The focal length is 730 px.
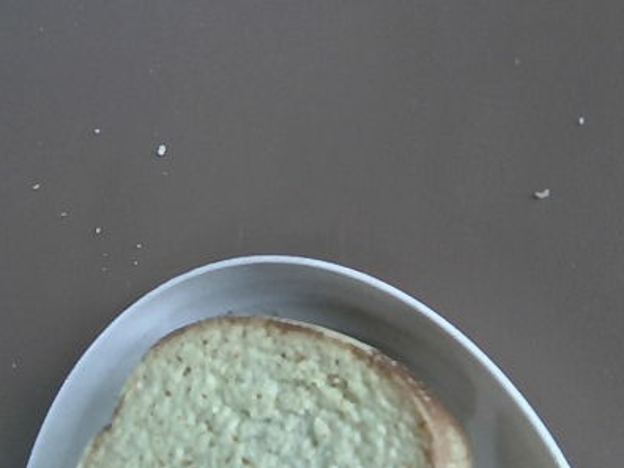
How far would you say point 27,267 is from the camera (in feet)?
1.061

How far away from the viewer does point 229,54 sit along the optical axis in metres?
0.282

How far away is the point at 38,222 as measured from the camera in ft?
1.063

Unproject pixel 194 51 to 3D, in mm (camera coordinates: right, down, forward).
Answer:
(-47, -74, 292)

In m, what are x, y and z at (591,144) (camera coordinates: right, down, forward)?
(0.078, -0.025, 0.206)

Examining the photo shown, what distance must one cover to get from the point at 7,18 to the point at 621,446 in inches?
13.24

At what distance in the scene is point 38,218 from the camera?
325mm

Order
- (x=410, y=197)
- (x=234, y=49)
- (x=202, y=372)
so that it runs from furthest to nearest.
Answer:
(x=234, y=49) → (x=410, y=197) → (x=202, y=372)

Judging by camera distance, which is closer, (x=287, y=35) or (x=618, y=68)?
(x=618, y=68)

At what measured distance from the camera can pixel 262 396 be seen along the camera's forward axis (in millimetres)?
198

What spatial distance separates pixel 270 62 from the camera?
0.271 meters

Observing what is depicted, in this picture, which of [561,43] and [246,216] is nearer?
[561,43]

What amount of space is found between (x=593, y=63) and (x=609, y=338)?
77 mm

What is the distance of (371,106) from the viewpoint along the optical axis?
245mm

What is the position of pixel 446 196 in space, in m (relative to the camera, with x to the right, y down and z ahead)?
(0.041, -0.012, 0.226)

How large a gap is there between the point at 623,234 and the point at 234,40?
0.161 meters

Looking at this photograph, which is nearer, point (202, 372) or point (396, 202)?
point (202, 372)

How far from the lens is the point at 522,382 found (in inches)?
8.05

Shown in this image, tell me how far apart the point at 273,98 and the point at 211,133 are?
0.097 ft

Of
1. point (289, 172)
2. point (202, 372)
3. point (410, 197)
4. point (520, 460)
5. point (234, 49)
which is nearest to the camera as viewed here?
point (520, 460)

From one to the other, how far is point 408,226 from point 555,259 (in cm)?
4.6

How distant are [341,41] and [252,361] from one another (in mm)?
120

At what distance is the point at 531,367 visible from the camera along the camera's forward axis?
20.4cm
